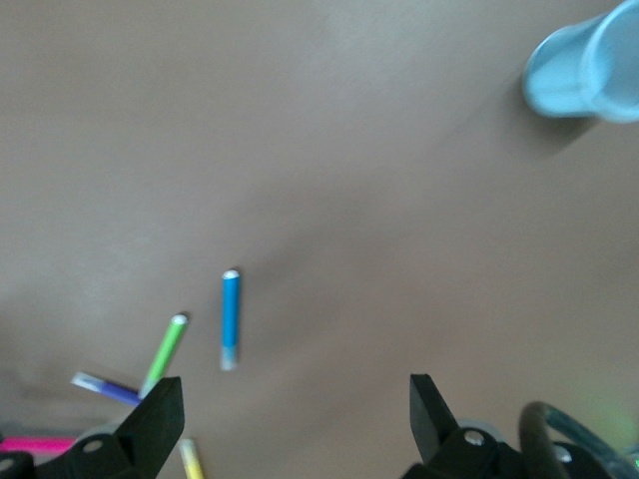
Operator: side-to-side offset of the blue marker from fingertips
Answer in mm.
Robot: Left 95 mm.
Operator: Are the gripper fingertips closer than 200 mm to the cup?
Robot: No.
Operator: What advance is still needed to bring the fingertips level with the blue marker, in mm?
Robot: 294 mm.
